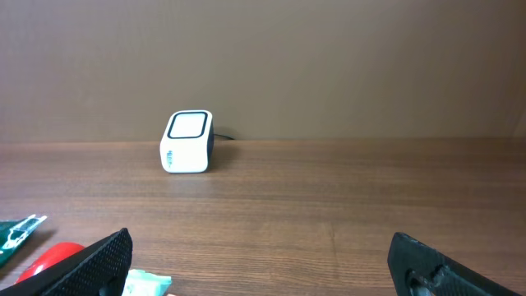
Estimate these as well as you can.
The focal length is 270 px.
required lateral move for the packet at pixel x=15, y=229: left
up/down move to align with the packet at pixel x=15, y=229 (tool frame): down 17.4cm
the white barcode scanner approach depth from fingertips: 37.9cm
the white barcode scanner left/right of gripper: left
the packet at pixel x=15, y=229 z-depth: 35.0cm
